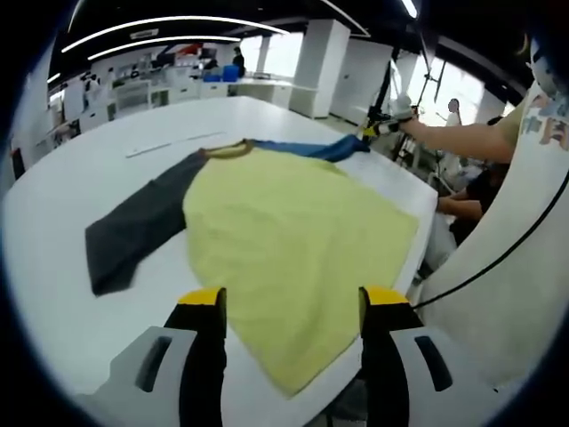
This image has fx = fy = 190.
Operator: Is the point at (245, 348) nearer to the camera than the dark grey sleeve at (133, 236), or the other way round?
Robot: In this photo, of the dark grey sleeve at (133, 236) and the point at (245, 348), the one closer to the camera is the point at (245, 348).
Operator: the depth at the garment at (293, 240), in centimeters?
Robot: The depth of the garment at (293, 240) is 24.6 centimeters.
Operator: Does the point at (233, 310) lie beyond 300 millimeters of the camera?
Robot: no
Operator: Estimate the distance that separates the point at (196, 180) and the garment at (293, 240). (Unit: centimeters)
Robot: The point at (196, 180) and the garment at (293, 240) sit about 20.2 centimeters from each other.
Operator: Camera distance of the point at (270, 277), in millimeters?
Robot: Relative to the camera, the point at (270, 277) sits at a depth of 199 millimeters.
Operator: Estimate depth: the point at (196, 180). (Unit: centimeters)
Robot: From the lens, the point at (196, 180) is about 30.1 centimeters away.
